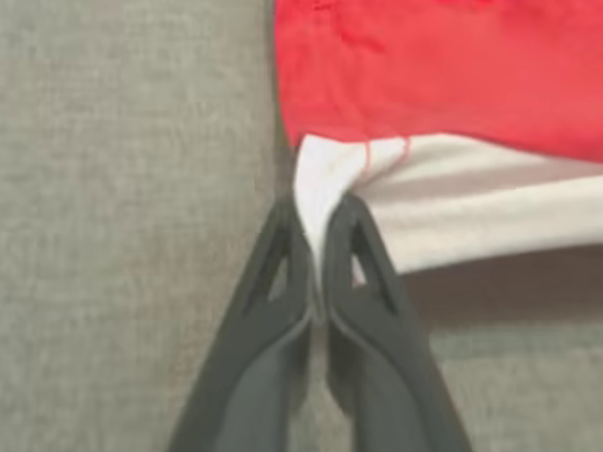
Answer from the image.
depth to pixel (x=478, y=233) ... 12.1 cm
pixel (x=25, y=366) distance from viewpoint ... 11.1 cm
sensor-to-garment @ (x=584, y=52) distance ... 19.9 cm
3D dist pixel (x=238, y=70) to the garment @ (x=584, y=52) ... 10.6 cm
